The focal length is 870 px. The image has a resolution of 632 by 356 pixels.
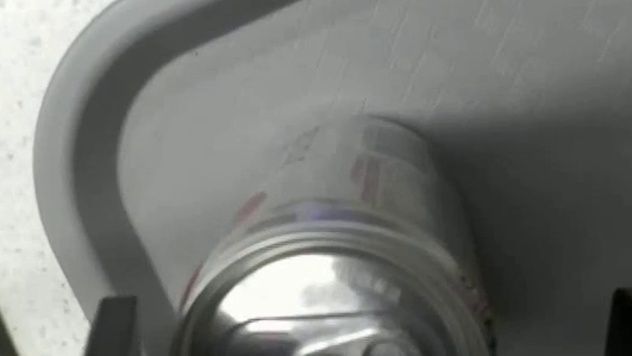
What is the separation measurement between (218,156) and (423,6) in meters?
0.067

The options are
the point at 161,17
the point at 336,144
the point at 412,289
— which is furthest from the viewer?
the point at 161,17

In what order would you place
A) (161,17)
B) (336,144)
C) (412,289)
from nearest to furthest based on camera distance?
(412,289) < (336,144) < (161,17)

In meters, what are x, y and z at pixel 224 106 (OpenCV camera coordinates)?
(-0.025, -0.019, 0.240)

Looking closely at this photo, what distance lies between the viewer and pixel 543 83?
0.234 m

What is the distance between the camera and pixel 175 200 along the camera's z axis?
0.808 feet

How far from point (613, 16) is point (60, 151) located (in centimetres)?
14.6

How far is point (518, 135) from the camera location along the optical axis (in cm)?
23.7

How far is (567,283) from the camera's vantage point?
0.245m

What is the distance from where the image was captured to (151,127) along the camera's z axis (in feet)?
0.792

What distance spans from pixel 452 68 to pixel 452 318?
0.108m

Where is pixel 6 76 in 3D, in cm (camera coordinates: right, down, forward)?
(-8.8, -2.9, 24.3)

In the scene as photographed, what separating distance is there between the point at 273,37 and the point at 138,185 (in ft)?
0.184

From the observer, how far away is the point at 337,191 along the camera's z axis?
15.9 centimetres

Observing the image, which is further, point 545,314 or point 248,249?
point 545,314

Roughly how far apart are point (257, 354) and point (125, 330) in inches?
0.87

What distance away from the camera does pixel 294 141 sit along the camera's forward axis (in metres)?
0.232

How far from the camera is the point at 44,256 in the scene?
254mm

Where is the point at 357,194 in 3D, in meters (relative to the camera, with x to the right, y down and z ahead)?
(0.007, 0.003, 0.157)

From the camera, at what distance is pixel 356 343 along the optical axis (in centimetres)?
14.1

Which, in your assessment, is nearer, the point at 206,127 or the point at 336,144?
the point at 336,144

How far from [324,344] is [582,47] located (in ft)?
0.414

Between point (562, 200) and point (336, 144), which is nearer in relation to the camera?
point (336, 144)
